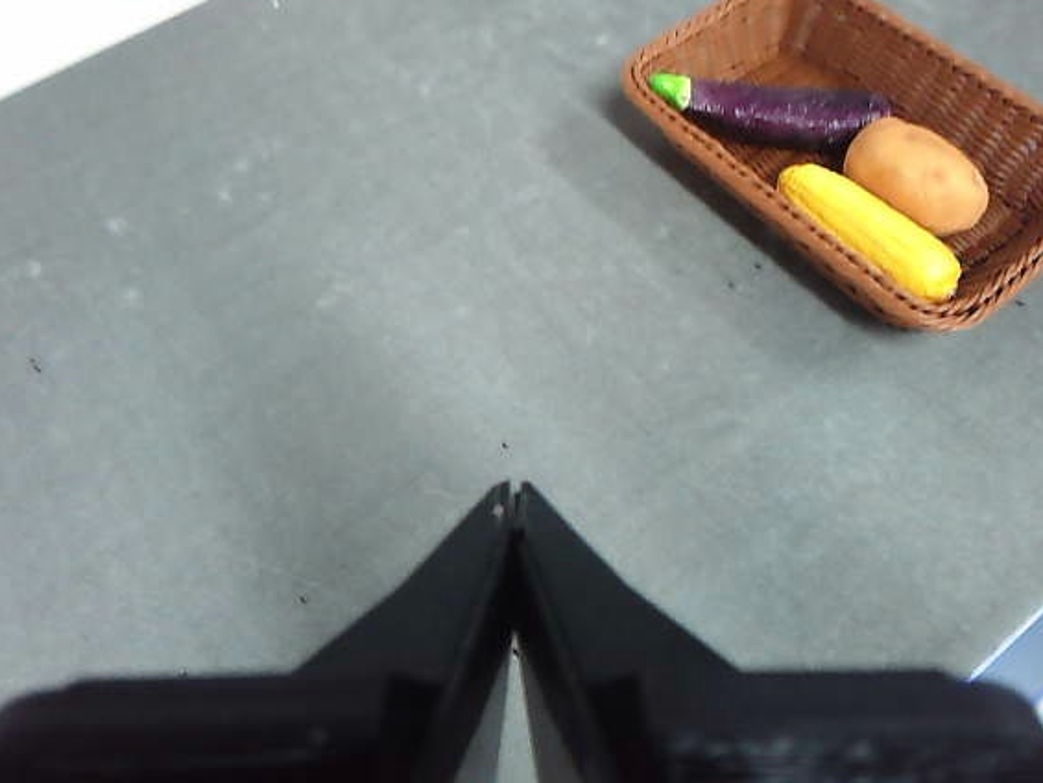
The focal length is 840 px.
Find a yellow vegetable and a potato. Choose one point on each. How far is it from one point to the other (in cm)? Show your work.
Yellow vegetable: pixel (907, 252), depth ≈ 50.2 cm
Potato: pixel (898, 159), depth ≈ 53.6 cm
Gap in the image plane ≈ 6.3 cm
Depth gap = 53.6 - 50.2 = 3.4 cm
Straight-line distance = sqrt(gap in the image plane^2 + depth gap^2) = sqrt(6.3^2 + 3.4^2) = 7.2 cm
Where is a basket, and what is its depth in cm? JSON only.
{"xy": [796, 30], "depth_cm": 65.7}
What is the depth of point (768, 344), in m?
0.539
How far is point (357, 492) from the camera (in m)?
0.511
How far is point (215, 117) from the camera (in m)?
0.688
